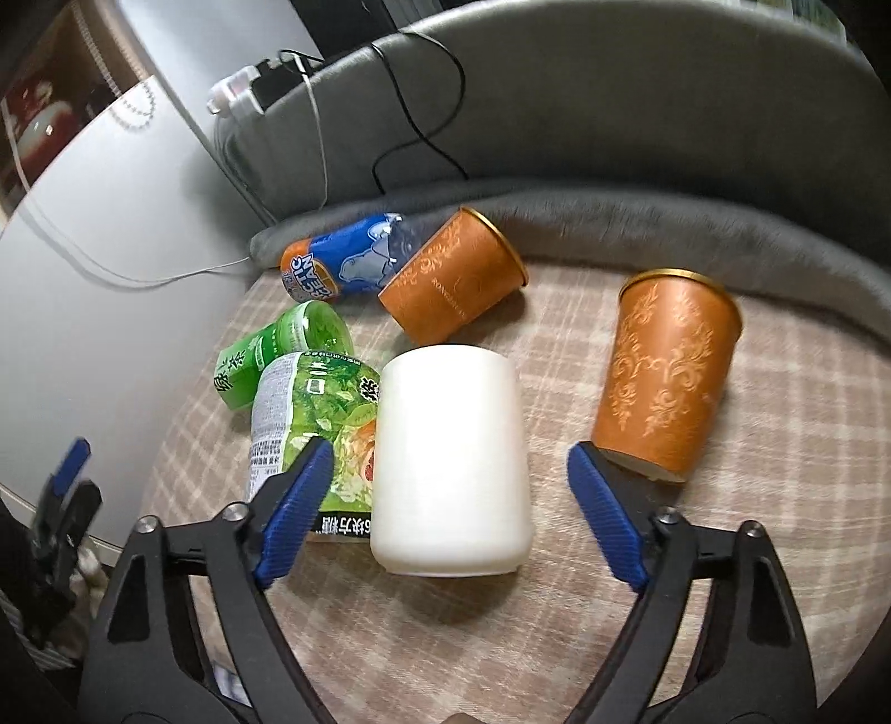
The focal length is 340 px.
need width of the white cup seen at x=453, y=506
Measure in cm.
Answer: 6.5 cm
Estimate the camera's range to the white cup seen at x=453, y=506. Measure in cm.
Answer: 11.7 cm
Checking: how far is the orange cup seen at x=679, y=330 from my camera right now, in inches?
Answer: 4.9 in
